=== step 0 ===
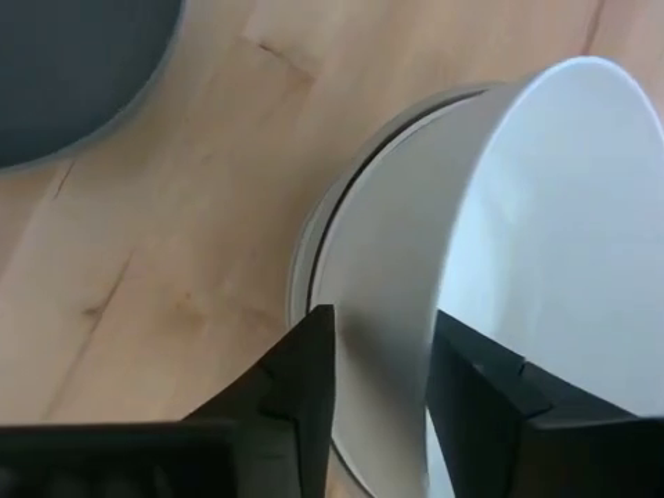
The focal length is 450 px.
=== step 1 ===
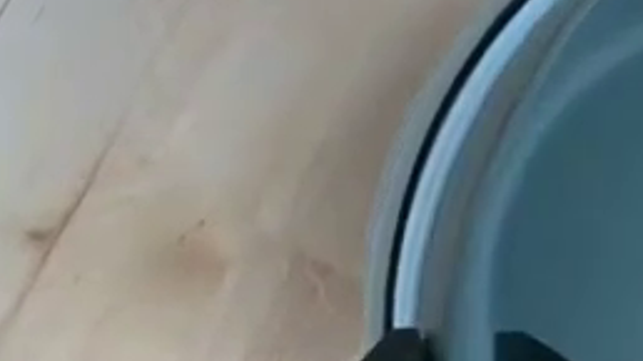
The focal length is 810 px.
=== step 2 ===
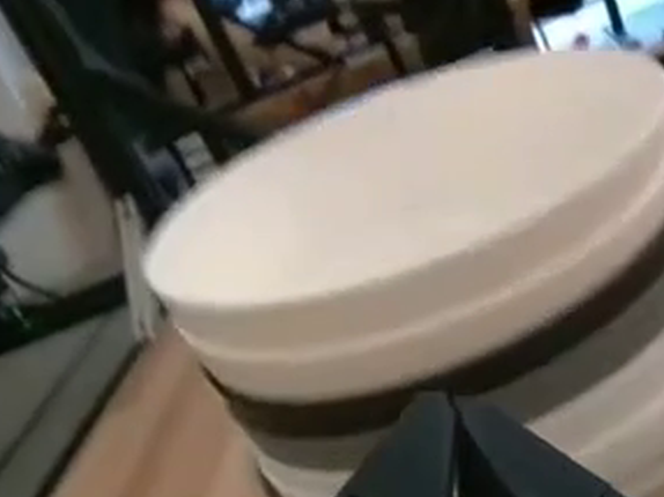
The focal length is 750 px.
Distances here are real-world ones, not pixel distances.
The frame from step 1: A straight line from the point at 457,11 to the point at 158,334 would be 125 mm long.
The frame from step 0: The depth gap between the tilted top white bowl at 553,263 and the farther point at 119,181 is 43 mm.
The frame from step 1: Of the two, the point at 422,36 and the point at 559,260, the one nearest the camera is the point at 559,260.
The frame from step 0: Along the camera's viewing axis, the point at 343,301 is 115 mm out.
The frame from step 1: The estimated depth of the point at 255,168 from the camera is 231 mm.
